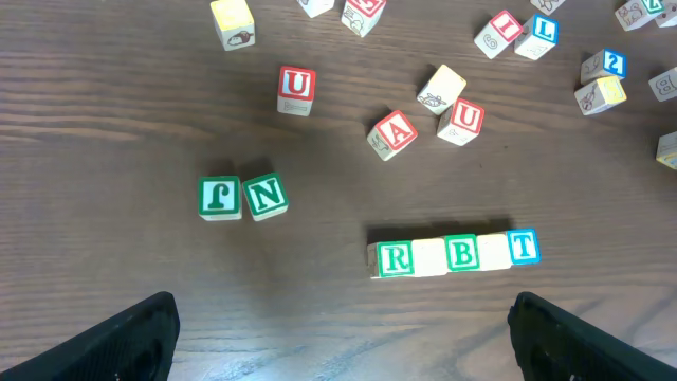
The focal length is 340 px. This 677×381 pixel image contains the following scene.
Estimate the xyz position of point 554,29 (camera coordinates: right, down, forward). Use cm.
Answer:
(22.9, -17.3, 36.5)

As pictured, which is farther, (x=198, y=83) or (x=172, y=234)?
(x=198, y=83)

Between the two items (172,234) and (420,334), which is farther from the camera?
(420,334)

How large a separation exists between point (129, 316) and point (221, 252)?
0.211 meters

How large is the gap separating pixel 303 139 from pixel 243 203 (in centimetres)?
7.9

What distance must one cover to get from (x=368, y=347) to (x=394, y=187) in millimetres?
142

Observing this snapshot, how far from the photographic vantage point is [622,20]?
1.404 feet

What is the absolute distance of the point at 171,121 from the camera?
0.976ft

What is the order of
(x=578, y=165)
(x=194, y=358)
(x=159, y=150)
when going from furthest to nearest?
1. (x=578, y=165)
2. (x=159, y=150)
3. (x=194, y=358)

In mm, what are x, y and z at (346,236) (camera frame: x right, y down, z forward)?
(5, 40, 305)

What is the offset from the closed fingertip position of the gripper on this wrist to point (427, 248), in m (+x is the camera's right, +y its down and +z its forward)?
(0.072, 0.014, 0.189)

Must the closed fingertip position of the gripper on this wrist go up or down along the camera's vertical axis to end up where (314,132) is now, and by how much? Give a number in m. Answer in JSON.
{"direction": "up", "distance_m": 0.088}

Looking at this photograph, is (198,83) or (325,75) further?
(325,75)

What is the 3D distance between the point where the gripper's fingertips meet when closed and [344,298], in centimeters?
20.6

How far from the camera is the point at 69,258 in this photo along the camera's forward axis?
26.0cm

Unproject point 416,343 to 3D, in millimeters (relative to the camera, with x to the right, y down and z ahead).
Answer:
(65, 132, 297)

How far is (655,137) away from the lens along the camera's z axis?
40.2cm

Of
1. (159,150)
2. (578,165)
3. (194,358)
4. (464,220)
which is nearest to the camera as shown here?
(194,358)

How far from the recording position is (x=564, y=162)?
36.8cm

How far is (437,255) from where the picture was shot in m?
0.285

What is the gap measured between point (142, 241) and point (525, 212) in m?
0.352

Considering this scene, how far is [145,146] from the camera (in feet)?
0.947

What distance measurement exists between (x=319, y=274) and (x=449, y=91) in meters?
0.205

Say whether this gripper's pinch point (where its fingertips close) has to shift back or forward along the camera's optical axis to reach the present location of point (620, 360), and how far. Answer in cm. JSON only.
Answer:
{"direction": "back", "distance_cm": 3.5}

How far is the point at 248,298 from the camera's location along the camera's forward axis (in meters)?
0.278

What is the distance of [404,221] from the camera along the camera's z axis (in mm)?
318

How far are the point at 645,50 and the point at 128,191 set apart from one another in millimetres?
605
